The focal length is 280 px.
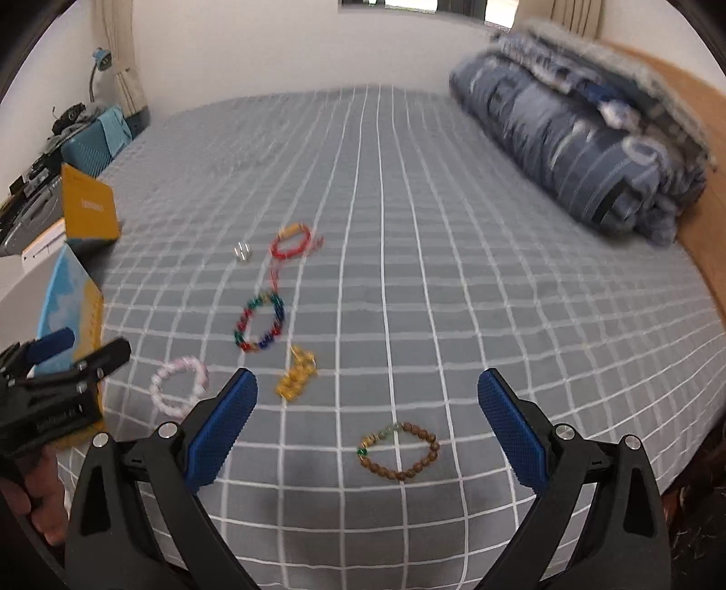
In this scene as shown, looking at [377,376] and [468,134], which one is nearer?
[377,376]

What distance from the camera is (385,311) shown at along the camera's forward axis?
0.303 meters

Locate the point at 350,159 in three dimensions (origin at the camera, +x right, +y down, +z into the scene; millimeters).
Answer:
(-46, -312, 587)

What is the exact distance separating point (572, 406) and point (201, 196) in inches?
27.65

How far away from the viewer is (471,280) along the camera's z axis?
0.335 meters

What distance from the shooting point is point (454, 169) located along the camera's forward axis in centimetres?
57.4

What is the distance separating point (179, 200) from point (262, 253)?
0.323m

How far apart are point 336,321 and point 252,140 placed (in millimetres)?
704

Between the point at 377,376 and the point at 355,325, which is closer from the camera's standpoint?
the point at 377,376

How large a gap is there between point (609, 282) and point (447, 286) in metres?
0.295

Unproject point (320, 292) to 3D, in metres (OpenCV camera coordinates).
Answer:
(-0.058, -0.003, 0.315)

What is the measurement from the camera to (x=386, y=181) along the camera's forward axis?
0.514 meters

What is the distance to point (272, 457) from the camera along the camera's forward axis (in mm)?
197

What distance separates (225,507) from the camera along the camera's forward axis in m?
0.159

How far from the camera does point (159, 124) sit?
2.676 feet

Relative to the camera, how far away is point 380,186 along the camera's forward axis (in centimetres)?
49.8

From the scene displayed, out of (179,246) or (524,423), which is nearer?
(524,423)
